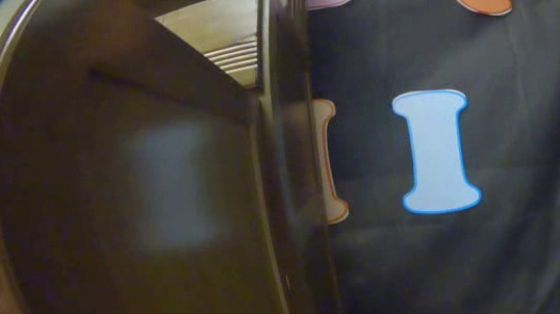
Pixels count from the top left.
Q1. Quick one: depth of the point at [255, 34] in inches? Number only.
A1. 12.4

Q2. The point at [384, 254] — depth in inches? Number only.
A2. 24.7

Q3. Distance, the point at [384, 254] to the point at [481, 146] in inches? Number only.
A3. 13.3

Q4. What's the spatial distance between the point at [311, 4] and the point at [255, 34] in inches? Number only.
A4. 18.6

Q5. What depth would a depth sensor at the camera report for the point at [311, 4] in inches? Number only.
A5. 27.6

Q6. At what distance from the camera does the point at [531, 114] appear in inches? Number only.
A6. 23.4

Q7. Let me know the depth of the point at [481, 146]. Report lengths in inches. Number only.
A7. 24.1

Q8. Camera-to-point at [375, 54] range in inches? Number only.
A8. 26.3

